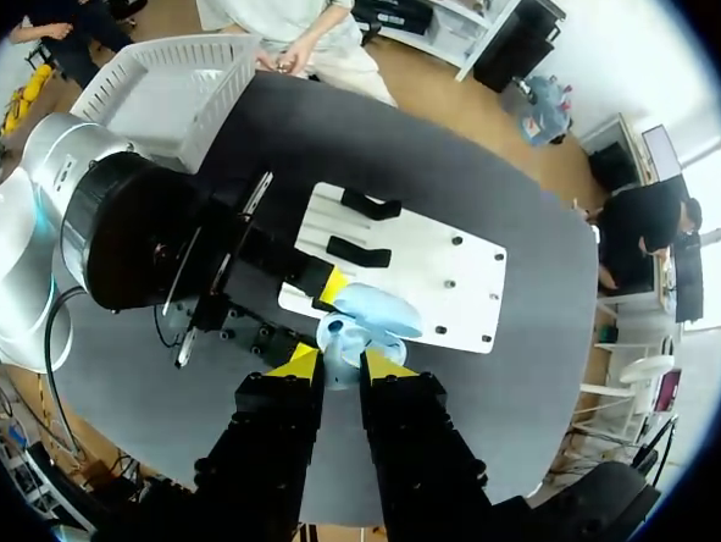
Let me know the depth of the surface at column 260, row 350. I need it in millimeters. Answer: 131 mm
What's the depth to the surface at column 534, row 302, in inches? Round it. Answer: 14 in
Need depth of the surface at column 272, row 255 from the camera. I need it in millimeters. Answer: 135 mm
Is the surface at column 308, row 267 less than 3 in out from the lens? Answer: nope
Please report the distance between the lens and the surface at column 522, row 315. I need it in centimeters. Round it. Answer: 36 cm
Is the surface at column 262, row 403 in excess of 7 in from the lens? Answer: nope
